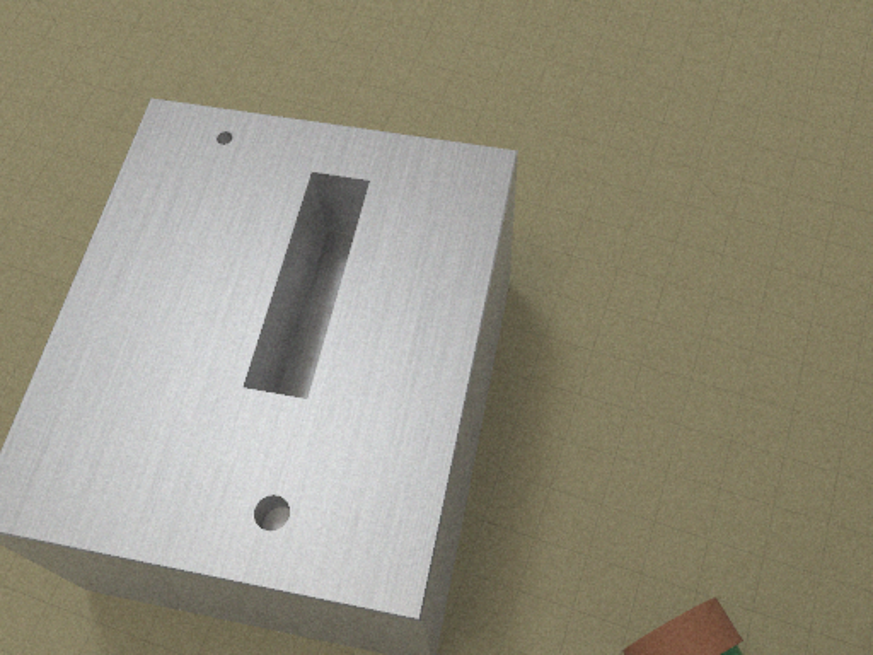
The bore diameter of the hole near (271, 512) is 0.9cm.
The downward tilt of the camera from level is 64°.
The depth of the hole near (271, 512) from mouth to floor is 1.1cm.
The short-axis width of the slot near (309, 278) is 1.8cm.
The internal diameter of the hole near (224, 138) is 0.5cm.
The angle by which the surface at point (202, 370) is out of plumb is 90°.
